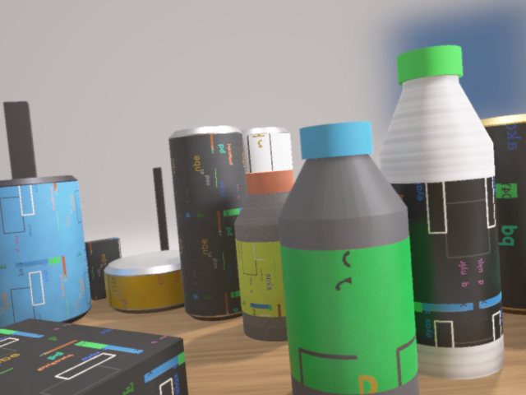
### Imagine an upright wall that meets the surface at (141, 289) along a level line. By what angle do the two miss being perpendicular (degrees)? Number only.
90

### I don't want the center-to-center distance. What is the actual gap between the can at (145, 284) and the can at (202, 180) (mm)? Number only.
5

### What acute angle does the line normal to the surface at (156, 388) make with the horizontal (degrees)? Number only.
0

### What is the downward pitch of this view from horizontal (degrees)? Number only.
4

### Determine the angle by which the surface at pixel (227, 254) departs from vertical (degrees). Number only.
0

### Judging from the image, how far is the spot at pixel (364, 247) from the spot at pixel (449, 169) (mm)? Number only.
64

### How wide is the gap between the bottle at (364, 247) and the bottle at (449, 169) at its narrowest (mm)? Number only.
11

